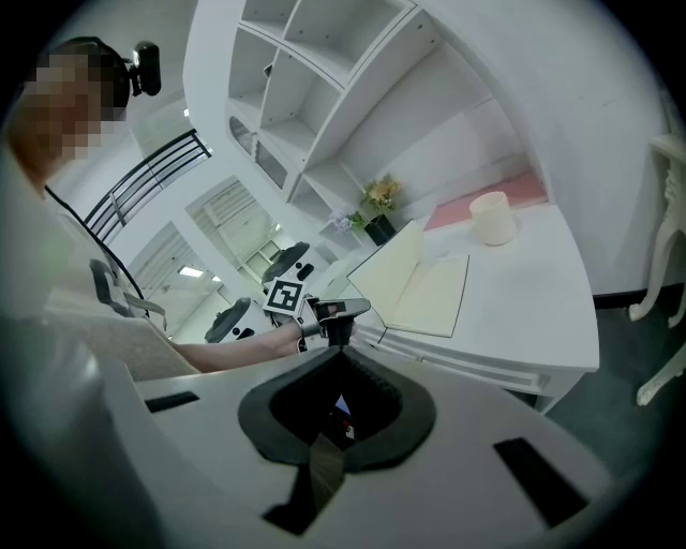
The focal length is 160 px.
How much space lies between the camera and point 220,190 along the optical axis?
1808mm

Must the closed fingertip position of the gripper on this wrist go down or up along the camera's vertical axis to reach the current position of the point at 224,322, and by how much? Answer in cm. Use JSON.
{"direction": "down", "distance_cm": 31.2}

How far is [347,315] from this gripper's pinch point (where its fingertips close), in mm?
180

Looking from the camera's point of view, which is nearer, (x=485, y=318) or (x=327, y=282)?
(x=485, y=318)

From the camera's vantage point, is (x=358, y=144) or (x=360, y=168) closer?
(x=358, y=144)

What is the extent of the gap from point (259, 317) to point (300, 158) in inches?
43.44

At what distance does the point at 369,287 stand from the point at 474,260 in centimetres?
24.2

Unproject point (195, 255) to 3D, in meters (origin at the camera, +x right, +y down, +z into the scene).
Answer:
(-3.211, -0.313, 2.802)

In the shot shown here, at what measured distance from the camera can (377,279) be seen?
0.347m

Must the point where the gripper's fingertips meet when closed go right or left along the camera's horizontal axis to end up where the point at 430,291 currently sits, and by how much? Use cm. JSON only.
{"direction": "right", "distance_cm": 19.8}

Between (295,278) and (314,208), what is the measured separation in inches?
22.53

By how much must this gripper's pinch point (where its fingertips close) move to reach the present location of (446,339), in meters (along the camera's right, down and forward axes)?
(0.175, 0.061, 0.124)

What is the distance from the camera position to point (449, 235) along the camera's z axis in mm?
423

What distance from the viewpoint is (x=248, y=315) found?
1.077 metres

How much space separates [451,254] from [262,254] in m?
4.870

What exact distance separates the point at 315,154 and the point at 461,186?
1.949 feet

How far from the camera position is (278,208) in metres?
1.644

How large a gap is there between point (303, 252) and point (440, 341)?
124.3 centimetres

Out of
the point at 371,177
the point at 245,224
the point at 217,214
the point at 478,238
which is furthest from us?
the point at 245,224

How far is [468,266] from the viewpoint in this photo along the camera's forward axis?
0.300 m

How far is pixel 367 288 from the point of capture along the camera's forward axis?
33.3 cm

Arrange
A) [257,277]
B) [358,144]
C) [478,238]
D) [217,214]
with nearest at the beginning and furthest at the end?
[478,238] < [358,144] < [217,214] < [257,277]

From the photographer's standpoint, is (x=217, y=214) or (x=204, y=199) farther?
(x=217, y=214)

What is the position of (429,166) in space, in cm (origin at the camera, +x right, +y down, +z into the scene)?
(33.9, -41.1, 53.9)

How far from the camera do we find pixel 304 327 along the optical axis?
0.246 m

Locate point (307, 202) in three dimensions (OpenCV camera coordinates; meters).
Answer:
(-0.226, -0.418, 0.944)

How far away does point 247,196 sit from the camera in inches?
110.46
